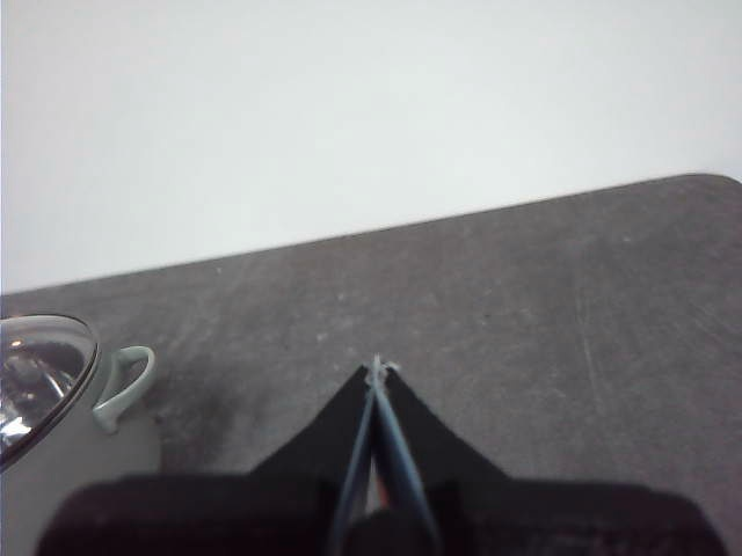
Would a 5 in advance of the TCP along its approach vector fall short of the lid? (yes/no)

yes

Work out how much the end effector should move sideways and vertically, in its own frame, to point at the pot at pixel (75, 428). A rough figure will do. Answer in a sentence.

The gripper should go 8 in to the left and 6 in down.

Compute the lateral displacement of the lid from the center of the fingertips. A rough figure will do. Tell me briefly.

11 in to the left, more or less.

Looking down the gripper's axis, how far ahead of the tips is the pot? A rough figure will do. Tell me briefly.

Approximately 7 in.

